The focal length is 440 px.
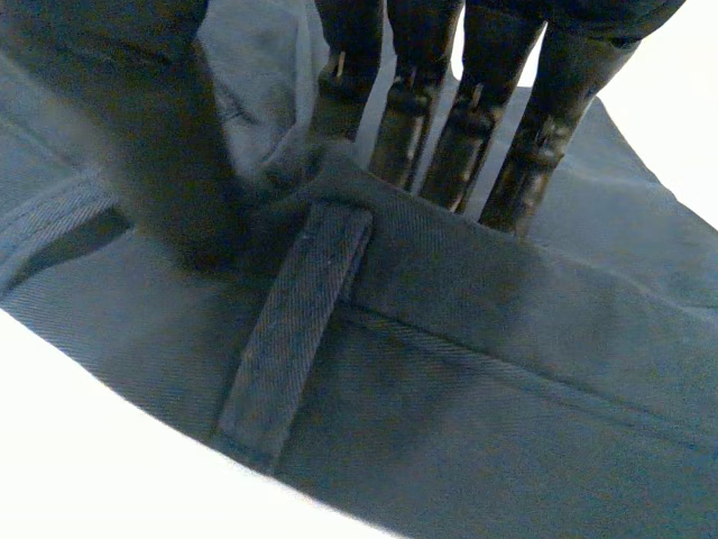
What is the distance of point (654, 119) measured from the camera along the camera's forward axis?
0.54m
